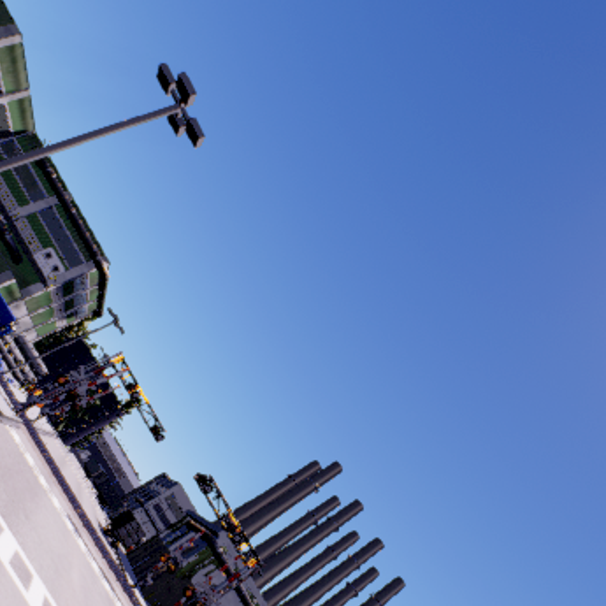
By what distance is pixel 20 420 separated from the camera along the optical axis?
35008mm

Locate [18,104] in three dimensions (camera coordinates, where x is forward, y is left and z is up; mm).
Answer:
(60803, 28604, 19071)

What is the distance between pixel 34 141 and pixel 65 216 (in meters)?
8.83

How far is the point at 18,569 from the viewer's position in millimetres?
12570

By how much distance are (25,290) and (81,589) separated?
158 feet

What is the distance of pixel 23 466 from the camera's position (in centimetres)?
2555

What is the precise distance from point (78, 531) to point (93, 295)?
4980 centimetres

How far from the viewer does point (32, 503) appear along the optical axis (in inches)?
835

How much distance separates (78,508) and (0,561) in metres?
29.9

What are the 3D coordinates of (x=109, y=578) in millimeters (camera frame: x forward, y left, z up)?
(33628, 12447, -17804)

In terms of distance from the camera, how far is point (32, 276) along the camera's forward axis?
62.6 meters

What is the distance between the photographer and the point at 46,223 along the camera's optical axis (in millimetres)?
64647

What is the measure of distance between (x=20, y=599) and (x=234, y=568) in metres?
54.6

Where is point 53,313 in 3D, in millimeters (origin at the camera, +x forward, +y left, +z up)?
(74977, 32897, -2103)

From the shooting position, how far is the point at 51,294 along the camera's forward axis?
6624cm

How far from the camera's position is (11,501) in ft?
56.1

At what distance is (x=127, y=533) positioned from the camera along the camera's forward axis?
2233 inches
